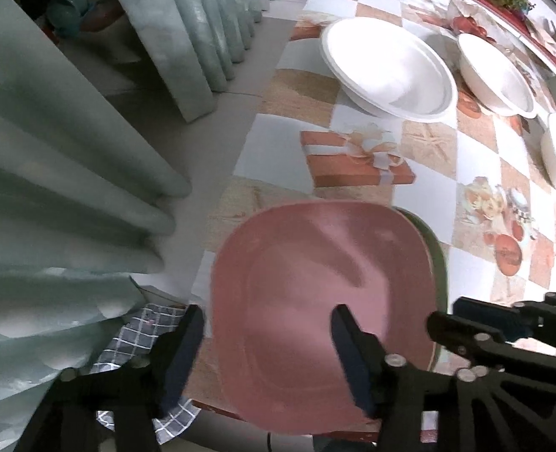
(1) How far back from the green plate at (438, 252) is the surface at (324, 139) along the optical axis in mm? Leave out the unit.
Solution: 61
